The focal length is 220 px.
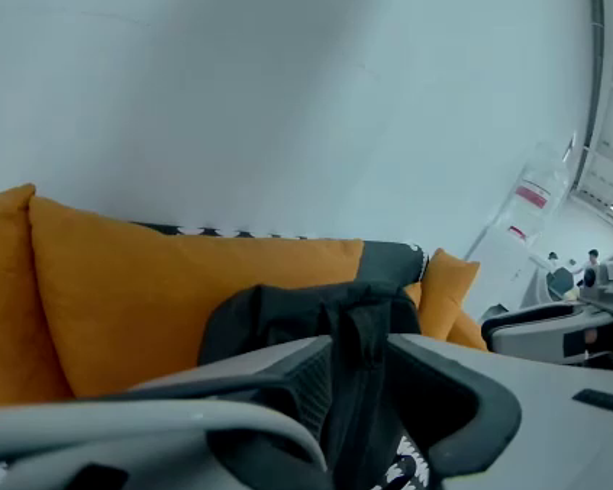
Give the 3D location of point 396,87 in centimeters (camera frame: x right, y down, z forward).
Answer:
(17.1, -32.5, 35.7)

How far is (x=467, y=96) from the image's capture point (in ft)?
1.37

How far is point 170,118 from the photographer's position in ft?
0.91

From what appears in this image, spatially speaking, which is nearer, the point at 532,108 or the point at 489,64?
the point at 489,64

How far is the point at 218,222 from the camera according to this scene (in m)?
0.41

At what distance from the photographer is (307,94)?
324mm

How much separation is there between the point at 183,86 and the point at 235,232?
266 millimetres

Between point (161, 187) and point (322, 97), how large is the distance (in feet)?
1.01

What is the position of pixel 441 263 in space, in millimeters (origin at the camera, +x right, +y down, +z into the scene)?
(439, 66, 628)

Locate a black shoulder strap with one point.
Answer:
(363, 381)

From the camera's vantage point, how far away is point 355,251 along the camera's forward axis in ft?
1.35

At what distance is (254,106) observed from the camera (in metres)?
0.31

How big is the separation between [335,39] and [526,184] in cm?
124.5

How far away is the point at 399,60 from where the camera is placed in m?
0.32

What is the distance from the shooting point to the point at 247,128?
0.33 metres

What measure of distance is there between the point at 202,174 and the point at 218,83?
5.68 inches

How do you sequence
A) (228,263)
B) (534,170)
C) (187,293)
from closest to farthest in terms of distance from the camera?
(187,293) < (228,263) < (534,170)

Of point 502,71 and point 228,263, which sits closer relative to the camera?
point 228,263
